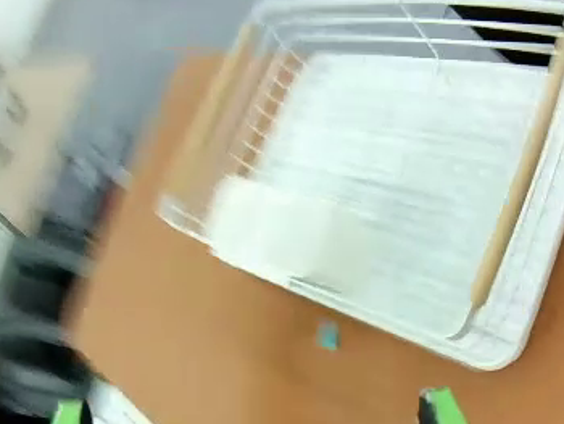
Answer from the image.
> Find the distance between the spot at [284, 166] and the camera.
Roughly 823 mm
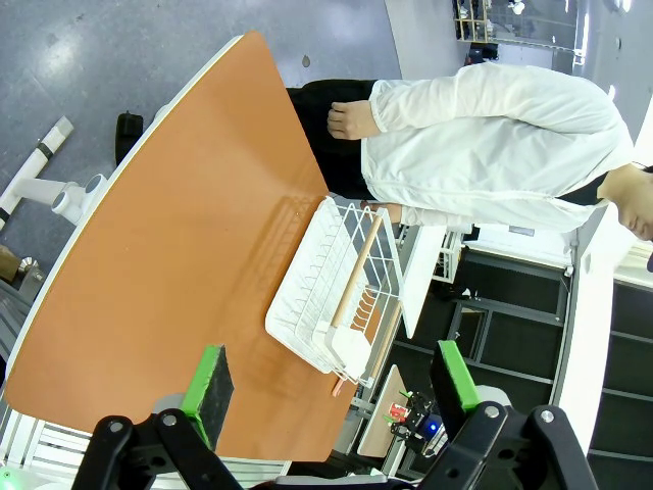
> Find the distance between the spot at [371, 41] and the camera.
Roughly 2334 mm
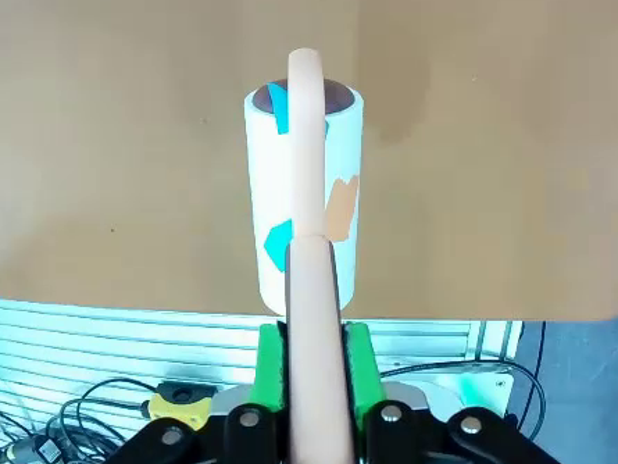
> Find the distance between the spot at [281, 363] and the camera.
Roughly 135 mm
